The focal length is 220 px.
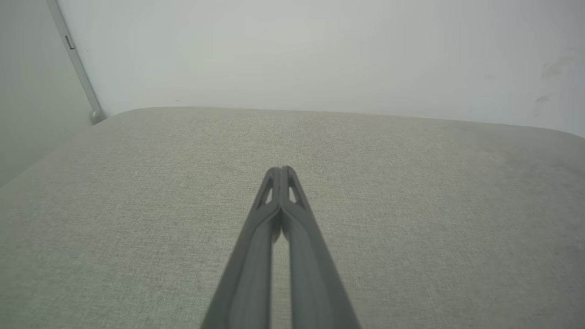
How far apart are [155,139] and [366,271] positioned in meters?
0.353

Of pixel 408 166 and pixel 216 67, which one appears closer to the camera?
pixel 408 166

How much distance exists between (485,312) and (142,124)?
1.742ft

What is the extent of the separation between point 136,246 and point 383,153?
1.066ft

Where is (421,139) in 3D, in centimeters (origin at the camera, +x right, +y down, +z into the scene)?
(22.3, -2.9, 38.4)

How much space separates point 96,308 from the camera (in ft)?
0.541

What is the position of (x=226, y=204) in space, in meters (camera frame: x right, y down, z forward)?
(-0.072, 0.053, 0.246)

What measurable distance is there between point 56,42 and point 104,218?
27.44 inches

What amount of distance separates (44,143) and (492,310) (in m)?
0.958

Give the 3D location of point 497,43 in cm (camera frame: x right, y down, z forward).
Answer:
(55.0, -30.3, 57.2)

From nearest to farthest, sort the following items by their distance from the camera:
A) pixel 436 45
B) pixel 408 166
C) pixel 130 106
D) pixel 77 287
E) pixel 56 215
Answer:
pixel 77 287
pixel 56 215
pixel 408 166
pixel 436 45
pixel 130 106

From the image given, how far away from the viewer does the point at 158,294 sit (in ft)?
0.573

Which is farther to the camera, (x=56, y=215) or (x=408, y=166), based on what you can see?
(x=408, y=166)

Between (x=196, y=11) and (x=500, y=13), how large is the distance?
2.544ft

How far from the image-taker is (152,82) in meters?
0.693

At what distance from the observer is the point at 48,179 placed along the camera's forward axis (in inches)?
11.02

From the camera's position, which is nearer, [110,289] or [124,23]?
[110,289]

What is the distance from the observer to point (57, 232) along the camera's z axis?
0.693ft

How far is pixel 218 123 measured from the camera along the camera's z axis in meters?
0.420

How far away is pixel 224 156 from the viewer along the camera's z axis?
32.0 centimetres

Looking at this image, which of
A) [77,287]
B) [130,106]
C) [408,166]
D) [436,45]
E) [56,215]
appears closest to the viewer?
[77,287]

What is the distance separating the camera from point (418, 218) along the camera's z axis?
0.240 meters

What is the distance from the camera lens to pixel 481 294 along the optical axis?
0.602 feet
